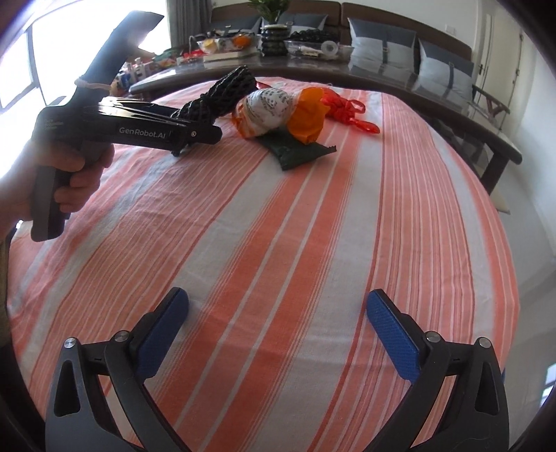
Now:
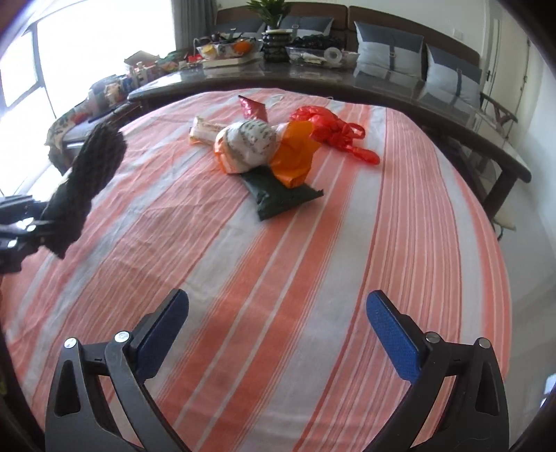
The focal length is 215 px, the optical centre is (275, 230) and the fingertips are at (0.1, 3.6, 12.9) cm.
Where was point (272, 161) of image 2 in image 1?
[288, 122]
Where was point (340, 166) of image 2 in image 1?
[346, 134]
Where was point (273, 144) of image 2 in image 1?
[290, 107]
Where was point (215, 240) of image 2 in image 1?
[242, 186]
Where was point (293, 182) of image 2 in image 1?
[308, 138]
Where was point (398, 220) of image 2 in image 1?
[401, 174]
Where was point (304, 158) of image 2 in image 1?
[317, 120]
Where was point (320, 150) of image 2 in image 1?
[327, 123]
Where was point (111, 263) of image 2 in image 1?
[133, 215]
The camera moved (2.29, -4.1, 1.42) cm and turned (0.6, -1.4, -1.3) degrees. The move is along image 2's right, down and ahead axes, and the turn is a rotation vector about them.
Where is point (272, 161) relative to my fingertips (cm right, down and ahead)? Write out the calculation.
In image 1: (288, 122)
Lens distortion: too large to triangulate
Depth by eye ≈ 15.7 cm
Right of the camera ≈ -0.3 cm
Down from the camera ≈ -5.2 cm
Offset = (right, down, depth) - fingertips = (-0.3, -5.2, 15.7) - (0.1, 3.6, 12.9) = (-0.4, -8.8, 2.8) cm
Between the fingers? no
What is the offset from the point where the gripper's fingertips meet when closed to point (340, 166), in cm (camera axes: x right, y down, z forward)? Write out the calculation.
In image 1: (346, 134)
Lens distortion: too large to triangulate
Depth by eye ≈ 21.1 cm
Right of the camera ≈ 6.8 cm
Down from the camera ≈ -6.7 cm
Offset = (right, down, depth) - fingertips = (6.8, -6.7, 21.1) - (0.1, 3.6, 12.9) = (6.7, -10.3, 8.2) cm
Between the fingers? no
